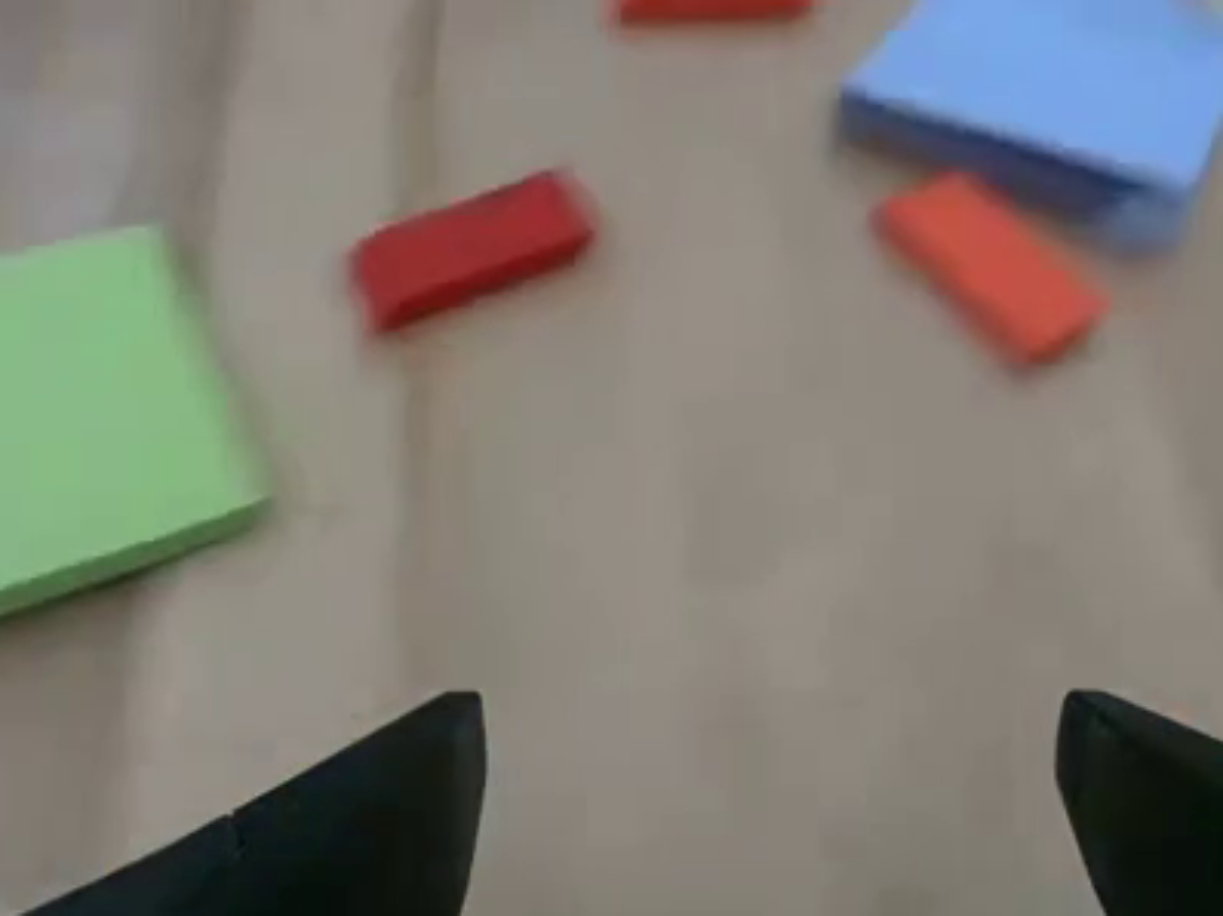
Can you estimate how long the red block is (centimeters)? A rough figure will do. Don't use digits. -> Five centimetres.
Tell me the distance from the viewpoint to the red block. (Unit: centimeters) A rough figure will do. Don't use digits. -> Twenty centimetres.
